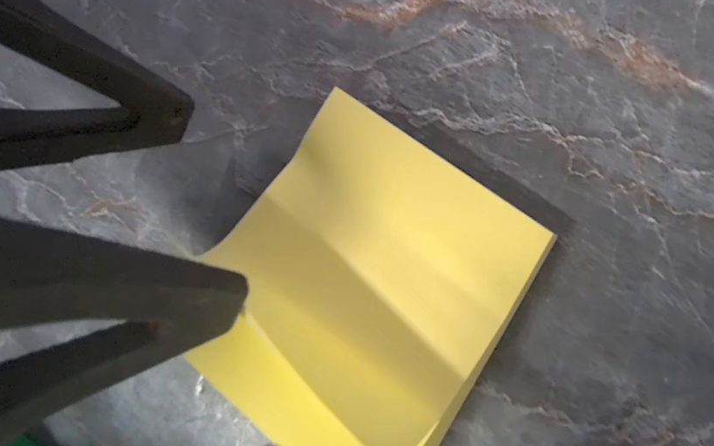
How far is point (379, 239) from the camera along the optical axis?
0.562 ft

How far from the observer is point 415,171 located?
0.559ft

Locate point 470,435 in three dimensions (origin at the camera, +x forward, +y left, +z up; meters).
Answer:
(0.157, -0.031, -0.052)

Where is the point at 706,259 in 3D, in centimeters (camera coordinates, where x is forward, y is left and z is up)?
(13.5, -9.0, -1.0)

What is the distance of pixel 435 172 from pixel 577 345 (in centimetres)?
5.9

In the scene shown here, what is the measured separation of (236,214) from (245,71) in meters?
0.044

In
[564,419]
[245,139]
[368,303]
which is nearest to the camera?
[564,419]

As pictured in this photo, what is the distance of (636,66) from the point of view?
0.149 metres

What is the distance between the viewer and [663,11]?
147mm

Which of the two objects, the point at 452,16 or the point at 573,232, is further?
the point at 452,16

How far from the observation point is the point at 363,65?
7.36 inches

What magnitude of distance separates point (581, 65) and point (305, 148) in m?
0.086

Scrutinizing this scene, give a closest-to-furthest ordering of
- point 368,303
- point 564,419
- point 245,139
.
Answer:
1. point 564,419
2. point 368,303
3. point 245,139

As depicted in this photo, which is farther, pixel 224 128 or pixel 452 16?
pixel 224 128

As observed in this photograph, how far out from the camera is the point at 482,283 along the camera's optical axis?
156 mm

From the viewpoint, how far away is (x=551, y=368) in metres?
0.150

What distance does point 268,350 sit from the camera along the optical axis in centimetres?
16.7

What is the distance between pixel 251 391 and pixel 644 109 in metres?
0.126

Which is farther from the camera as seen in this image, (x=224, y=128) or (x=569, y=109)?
(x=224, y=128)

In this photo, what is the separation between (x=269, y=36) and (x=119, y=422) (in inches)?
4.62

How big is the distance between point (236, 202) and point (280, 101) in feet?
0.107

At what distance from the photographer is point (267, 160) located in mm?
196

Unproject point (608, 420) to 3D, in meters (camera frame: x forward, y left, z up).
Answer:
(0.142, -0.064, -0.047)
